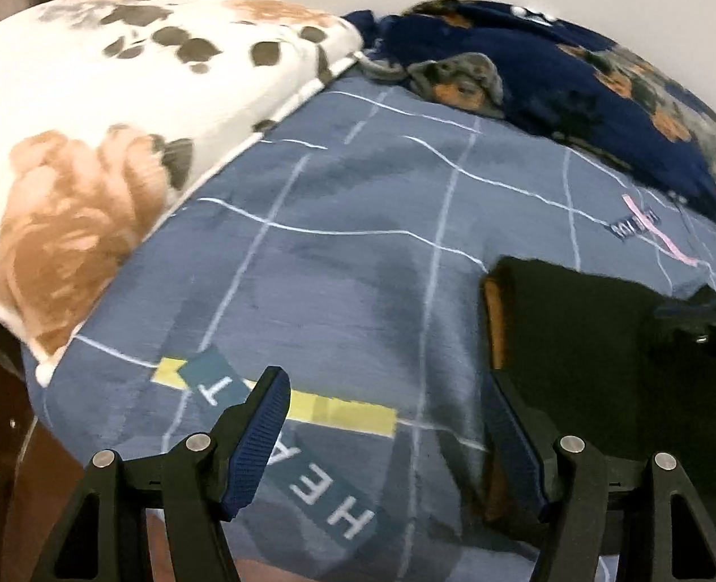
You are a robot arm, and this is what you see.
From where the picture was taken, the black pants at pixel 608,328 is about 17.1cm away.
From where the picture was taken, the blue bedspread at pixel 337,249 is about 22.9cm away.
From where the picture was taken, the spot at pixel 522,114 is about 36.9cm away.
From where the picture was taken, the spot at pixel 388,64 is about 41.6cm away.
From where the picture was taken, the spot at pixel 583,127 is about 34.5cm away.
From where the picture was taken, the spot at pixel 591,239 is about 26.8cm away.
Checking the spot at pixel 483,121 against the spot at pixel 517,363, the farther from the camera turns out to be the spot at pixel 483,121.
